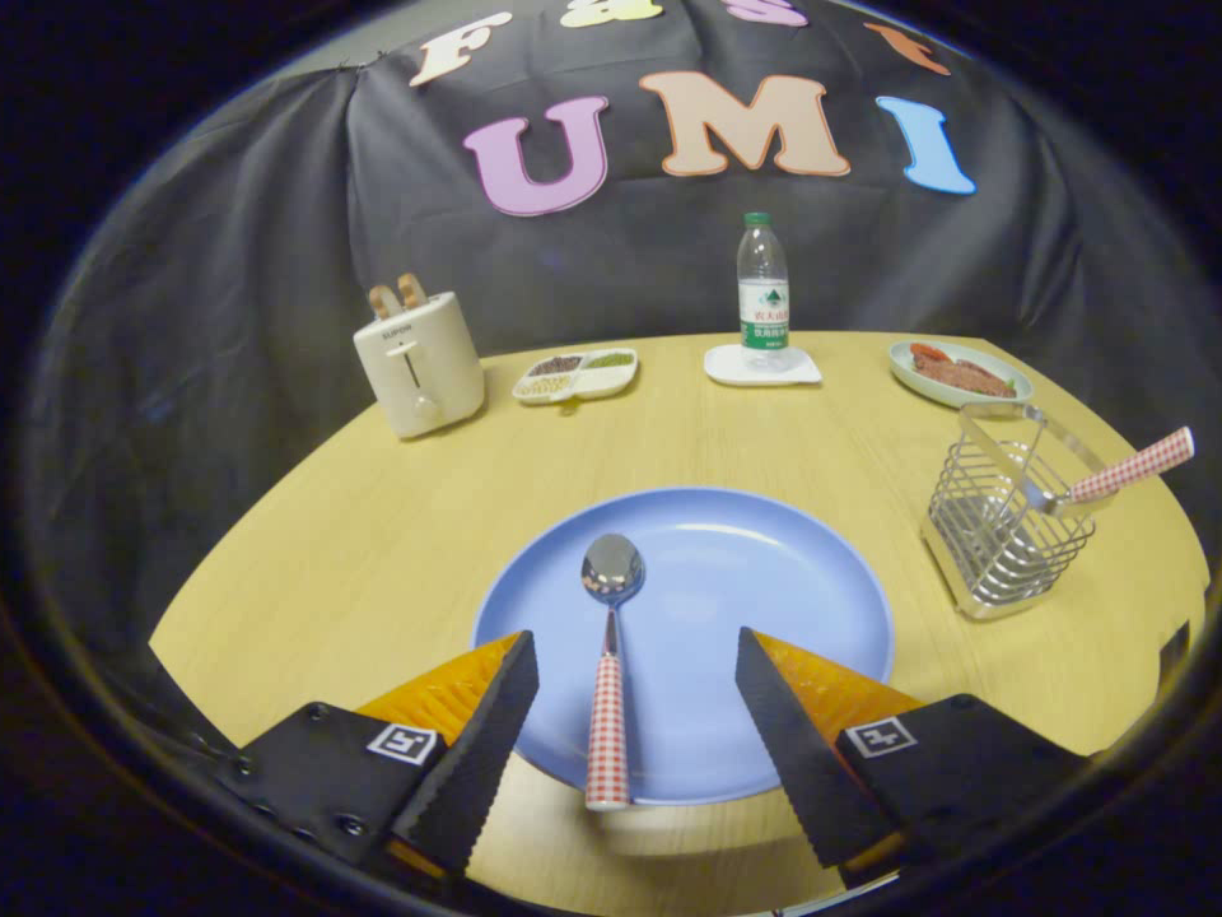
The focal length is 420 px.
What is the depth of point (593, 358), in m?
0.58
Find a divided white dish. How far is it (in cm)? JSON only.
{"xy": [575, 376], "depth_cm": 52.4}
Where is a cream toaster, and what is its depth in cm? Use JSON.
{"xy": [419, 363], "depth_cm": 42.0}
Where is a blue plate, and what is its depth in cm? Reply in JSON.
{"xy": [763, 599], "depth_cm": 21.3}
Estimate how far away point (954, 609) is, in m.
0.18
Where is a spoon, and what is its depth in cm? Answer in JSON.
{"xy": [609, 662], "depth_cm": 16.9}
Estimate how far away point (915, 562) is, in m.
0.22
